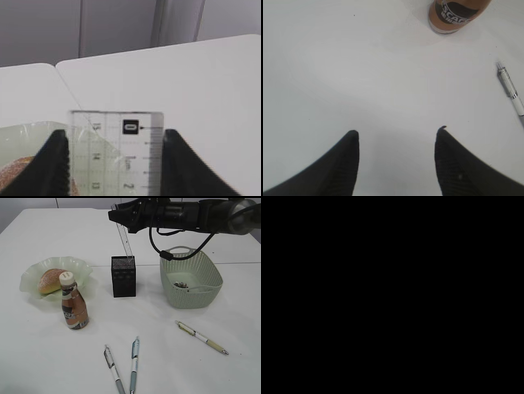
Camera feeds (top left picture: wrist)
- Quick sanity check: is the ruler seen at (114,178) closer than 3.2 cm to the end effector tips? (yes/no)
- Yes.
